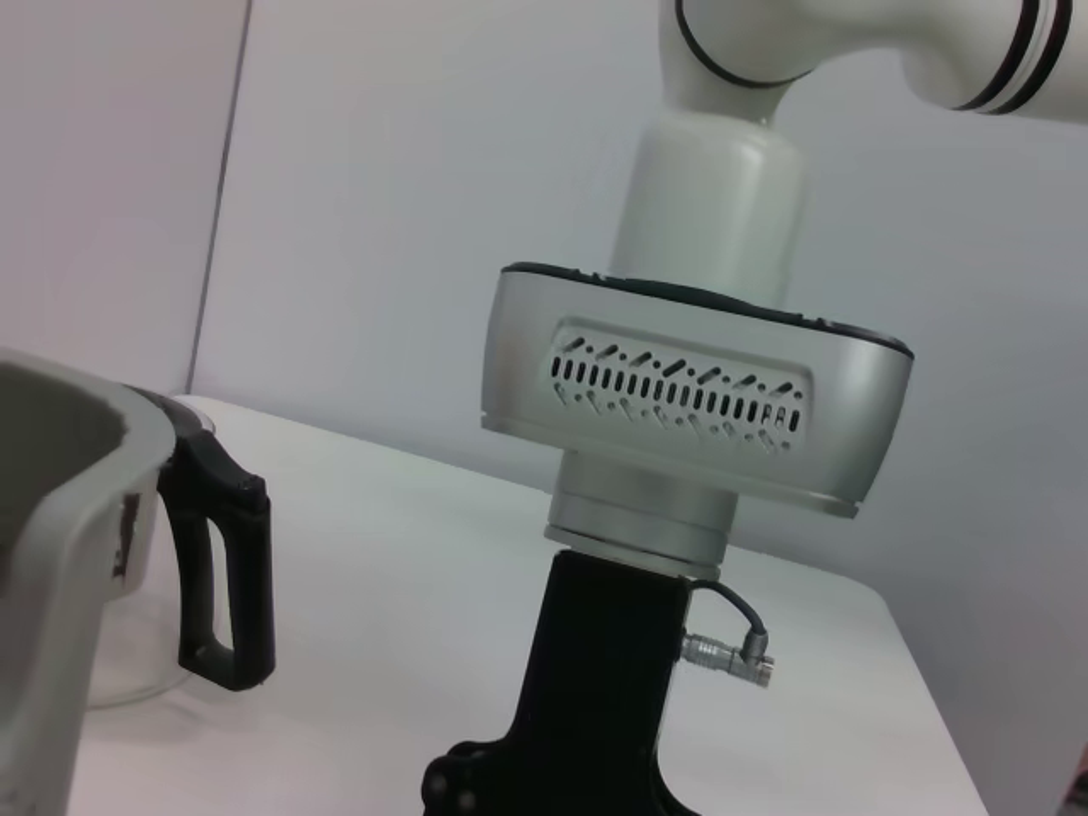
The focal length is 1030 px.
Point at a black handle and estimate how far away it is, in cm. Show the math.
Location: (213, 570)
Opposite edges: (198, 421), (241, 689)
Size in pixels = √((241 − 198)² + (689 − 421)²) = 271 px
True size ≈ 11.4 cm
Depth = focal length × true size / size in pixels = 1030 × 11.4 / 271 = 43.3 cm
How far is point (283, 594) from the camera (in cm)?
56.8
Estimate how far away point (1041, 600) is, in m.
0.830
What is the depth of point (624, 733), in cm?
32.0
